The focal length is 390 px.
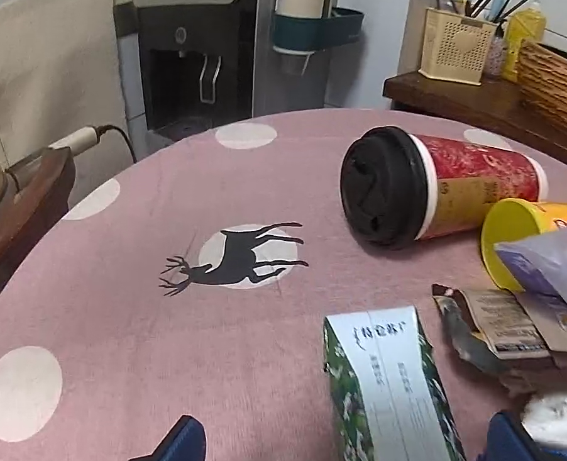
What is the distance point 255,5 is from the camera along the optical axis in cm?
56.3

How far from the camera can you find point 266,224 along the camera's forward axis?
1.008ft

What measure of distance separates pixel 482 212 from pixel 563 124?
48.4 centimetres

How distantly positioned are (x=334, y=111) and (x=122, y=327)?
15.26 inches

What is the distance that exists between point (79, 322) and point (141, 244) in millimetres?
80

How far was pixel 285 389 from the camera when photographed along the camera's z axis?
19.6 centimetres

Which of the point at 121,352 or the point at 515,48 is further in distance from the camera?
the point at 515,48

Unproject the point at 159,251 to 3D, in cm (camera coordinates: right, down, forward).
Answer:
(-9.4, 1.3, 28.4)

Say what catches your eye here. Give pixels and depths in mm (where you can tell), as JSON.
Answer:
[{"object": "water dispenser", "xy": [202, 52]}, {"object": "round pink polka-dot table", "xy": [107, 367], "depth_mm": 206}, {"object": "yellow cup", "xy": [528, 240], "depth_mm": 164}]

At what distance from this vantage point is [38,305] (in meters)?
0.24

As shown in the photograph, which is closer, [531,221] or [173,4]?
[531,221]

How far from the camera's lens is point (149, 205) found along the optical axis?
33.0cm

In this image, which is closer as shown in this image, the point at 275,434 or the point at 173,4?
the point at 275,434

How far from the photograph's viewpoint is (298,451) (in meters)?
0.17

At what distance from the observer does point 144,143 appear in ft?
2.96

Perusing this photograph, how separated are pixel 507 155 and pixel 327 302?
0.646 ft

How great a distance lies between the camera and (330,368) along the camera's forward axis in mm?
165

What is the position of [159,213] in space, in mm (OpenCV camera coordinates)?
(-106, -18, 321)
